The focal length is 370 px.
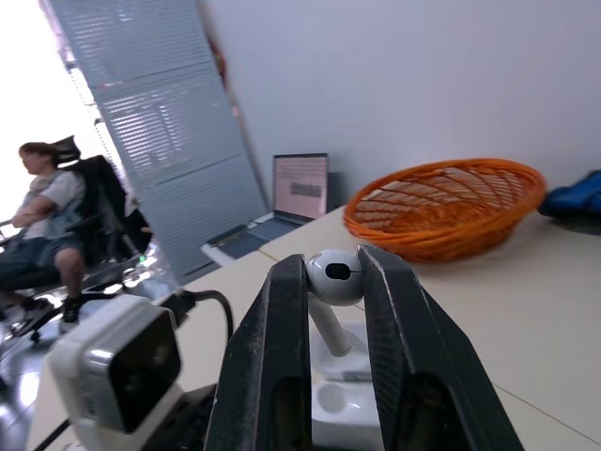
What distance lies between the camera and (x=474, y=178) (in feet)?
2.000

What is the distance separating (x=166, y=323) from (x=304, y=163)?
3.082 ft

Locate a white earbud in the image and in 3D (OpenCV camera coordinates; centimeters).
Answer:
[336, 274], at (0.9, 1.2, 9.8)

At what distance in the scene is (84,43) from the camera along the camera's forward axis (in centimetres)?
121.6

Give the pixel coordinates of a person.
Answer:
[46,225]

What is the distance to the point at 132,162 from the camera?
134.8 centimetres

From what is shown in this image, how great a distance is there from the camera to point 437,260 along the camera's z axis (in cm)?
50.3

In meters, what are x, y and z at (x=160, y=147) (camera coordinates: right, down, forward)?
(-0.543, -0.306, 1.376)

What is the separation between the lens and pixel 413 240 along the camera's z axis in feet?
1.536

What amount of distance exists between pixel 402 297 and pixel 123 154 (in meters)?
1.457

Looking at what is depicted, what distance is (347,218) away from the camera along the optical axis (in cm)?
56.2

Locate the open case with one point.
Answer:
[344,404]

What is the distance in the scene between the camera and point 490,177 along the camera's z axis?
587mm

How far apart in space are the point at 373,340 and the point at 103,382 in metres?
0.120

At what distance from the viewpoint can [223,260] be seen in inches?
43.53

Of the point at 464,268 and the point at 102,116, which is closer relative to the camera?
the point at 464,268

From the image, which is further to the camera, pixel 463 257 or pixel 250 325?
pixel 463 257

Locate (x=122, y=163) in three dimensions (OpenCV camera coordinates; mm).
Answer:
(-666, -239, 1336)

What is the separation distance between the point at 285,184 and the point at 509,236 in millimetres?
767

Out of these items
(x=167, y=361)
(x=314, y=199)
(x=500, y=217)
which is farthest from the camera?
(x=314, y=199)
